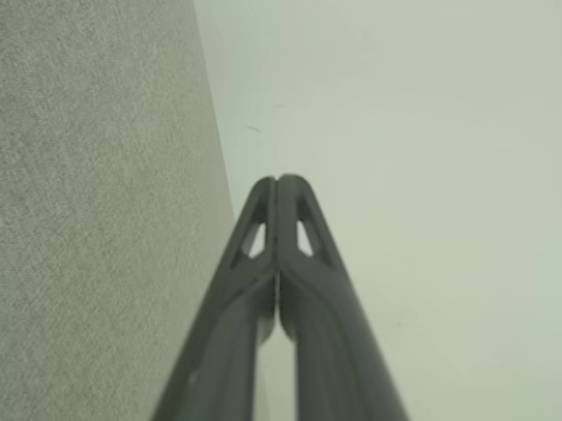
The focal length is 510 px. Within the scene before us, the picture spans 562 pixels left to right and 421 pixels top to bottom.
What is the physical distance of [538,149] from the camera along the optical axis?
622 millimetres

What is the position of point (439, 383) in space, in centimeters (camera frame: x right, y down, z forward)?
(24.1, 26.2, 78.4)

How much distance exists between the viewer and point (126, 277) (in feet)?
0.948

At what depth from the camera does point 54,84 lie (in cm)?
22.2

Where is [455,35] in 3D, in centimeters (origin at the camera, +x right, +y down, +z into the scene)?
(19.8, -19.8, 56.1)

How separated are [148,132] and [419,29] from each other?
377 millimetres

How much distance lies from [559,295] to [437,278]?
0.570ft

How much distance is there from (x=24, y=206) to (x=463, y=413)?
79.2 centimetres

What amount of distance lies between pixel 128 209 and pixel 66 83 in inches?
3.34

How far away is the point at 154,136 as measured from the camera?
325 mm

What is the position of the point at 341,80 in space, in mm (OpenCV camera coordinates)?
(73, -157, 599)

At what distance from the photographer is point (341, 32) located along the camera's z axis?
0.570 metres

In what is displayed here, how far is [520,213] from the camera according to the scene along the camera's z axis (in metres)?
0.668

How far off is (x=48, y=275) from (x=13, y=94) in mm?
78

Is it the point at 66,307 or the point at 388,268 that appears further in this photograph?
the point at 388,268

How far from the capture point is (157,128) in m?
0.332

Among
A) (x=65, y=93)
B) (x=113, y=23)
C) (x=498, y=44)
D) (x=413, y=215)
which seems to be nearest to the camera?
(x=65, y=93)

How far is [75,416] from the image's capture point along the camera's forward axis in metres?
0.239

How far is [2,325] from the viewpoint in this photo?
0.191 m

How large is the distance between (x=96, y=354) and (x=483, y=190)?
544mm

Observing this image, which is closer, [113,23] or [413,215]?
[113,23]

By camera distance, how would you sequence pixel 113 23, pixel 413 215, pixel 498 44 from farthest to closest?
pixel 413 215 > pixel 498 44 > pixel 113 23

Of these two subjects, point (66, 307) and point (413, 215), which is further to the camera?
point (413, 215)
